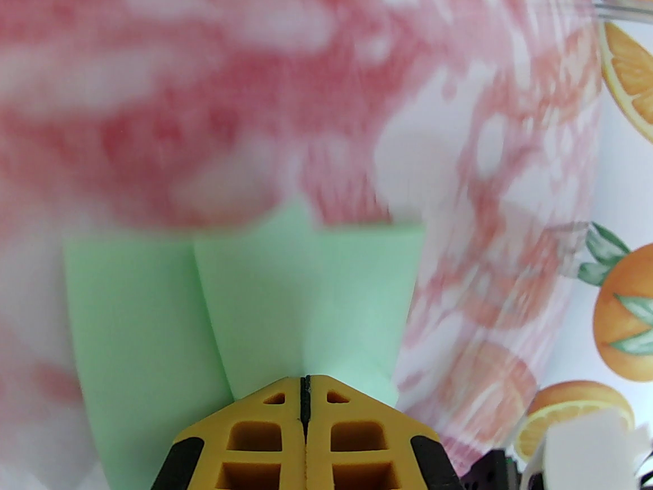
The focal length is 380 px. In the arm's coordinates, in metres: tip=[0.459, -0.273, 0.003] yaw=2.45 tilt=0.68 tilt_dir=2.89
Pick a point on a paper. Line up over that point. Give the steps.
Paper: pixel (269, 296)
Where the gripper would land: (283, 379)
Error right in the picture ~ -0.003 m
Error up in the picture ~ 0.026 m
Picture right, in the arm's axes = (cos(yaw), sin(yaw)) = (cos(2.45), sin(2.45)) = (-0.770, 0.638)
Picture up, in the arm's axes = (-sin(yaw), cos(yaw)) = (-0.638, -0.770)
Move = error right * picture right + error up * picture up = -0.003 * (-0.770, 0.638) + 0.026 * (-0.638, -0.770) = (-0.014, -0.022) m
Target = tip + move = (0.459, -0.273) + (-0.014, -0.022) = (0.445, -0.295) m
Distance to move = sqrt((-0.014)**2 + (-0.022)**2) = 0.026 m
Lined up before moving (within 0.02 m)? 0.026 >= 0.02, so no
